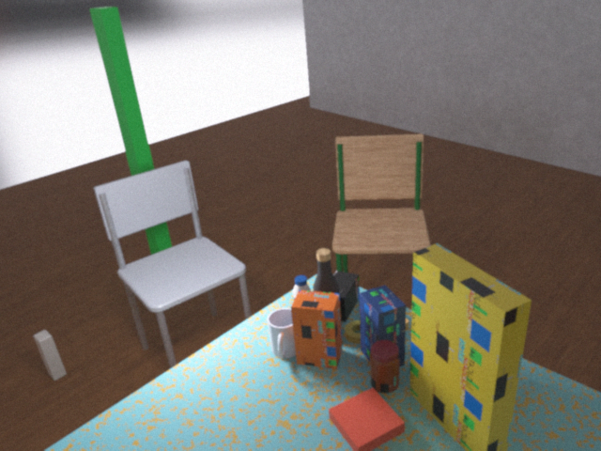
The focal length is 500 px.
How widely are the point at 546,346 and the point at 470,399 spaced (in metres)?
1.622

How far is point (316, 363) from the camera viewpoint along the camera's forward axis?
3.647ft

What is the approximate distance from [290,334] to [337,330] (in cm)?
11.1

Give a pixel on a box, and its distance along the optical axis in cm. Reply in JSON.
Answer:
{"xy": [466, 348], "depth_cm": 80.7}

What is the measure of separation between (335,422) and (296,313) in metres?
0.232

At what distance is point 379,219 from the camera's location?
2452mm

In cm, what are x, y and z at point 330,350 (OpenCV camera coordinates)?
(6.5, 27.5, 108.5)

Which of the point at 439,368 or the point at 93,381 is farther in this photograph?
the point at 93,381

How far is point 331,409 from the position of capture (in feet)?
3.190

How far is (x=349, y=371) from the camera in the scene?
109.5 centimetres

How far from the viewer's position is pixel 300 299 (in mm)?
1079

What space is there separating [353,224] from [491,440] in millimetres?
1646

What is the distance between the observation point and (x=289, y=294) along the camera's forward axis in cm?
137.8

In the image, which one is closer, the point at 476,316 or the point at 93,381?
the point at 476,316

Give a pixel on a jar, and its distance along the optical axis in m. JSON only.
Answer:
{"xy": [384, 366], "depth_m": 0.990}

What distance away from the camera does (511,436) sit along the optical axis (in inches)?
35.84

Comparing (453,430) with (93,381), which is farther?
(93,381)

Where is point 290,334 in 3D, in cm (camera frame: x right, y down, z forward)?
(-2.2, 24.9, 112.5)

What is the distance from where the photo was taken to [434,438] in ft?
3.025

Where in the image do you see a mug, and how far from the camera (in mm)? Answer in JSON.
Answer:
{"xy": [282, 334], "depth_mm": 1107}
